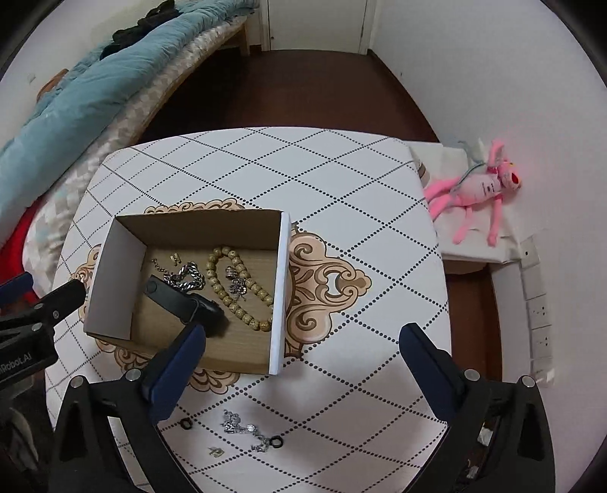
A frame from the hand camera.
1. Work out which of the surface at (469, 91) and the surface at (330, 347) is closer to the camera. Tell me briefly.
Going with the surface at (330, 347).
2. Which of the surface at (124, 341) or the surface at (486, 180) is the shorter distance from the camera? Tell me briefly.
Looks like the surface at (124, 341).
3. Determine whether the surface at (364, 203) is positioned at a distance of less than 0.5 meters from the camera. Return a boolean.
True
4. What distance separates the surface at (177, 352) from the camera in meters? Tell me briefly.
Roughly 0.076 meters.
